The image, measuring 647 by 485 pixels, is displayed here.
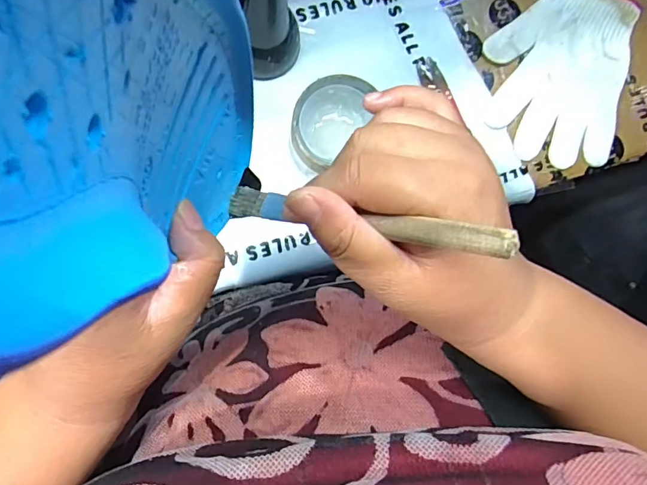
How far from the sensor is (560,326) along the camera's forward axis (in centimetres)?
21.8

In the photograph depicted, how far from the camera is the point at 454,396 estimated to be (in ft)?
0.81

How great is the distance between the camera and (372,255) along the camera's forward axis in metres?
0.19

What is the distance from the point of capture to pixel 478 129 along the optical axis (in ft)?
1.53

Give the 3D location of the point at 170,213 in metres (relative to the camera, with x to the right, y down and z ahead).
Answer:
(-0.064, -0.012, 0.194)

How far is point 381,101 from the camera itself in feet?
0.77

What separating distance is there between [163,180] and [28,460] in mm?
138

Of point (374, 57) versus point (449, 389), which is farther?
point (374, 57)

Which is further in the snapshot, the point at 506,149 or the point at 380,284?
the point at 506,149

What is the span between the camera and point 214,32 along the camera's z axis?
0.16 meters

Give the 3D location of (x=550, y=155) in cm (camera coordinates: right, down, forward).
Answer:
(22.4, -8.6, 47.2)

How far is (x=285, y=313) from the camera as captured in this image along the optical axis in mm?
309

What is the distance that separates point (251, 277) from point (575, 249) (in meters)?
0.45

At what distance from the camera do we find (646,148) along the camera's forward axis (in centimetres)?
49.2

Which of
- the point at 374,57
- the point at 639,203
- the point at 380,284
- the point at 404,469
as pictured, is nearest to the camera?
the point at 404,469

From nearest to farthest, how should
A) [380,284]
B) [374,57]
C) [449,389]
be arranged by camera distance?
1. [380,284]
2. [449,389]
3. [374,57]

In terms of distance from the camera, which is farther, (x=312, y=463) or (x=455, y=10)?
(x=455, y=10)

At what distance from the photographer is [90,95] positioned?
0.273ft

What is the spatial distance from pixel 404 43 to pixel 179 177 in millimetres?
346

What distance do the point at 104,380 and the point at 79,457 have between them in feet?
0.15

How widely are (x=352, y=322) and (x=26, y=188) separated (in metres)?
0.24

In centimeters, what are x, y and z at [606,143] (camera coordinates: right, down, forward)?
(27.9, -9.8, 47.5)

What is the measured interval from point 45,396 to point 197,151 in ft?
0.41
